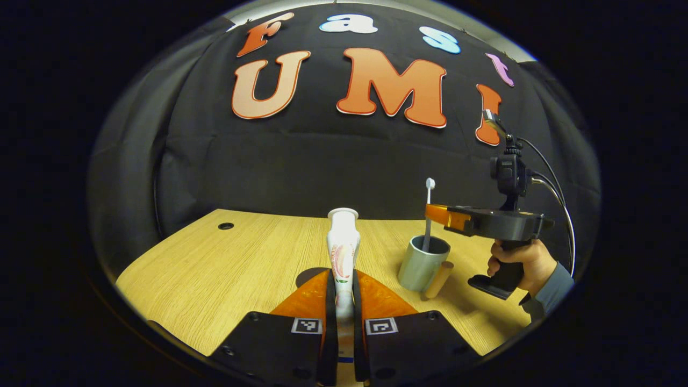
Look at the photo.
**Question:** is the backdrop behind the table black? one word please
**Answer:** yes

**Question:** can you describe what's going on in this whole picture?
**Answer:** a fisheye view shows a light wooden table in front of a black cloth backdrop with big colourful letters on it. a gripper with orange fingers in the foreground holds a white tube, while a hand on the right holds another gripper by a toothbrush and a cup.

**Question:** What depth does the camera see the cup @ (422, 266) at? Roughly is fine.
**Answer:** Looks like 27 centimeters.

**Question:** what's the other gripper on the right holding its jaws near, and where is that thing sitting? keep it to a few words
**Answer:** a toothbrush, standing in the cup

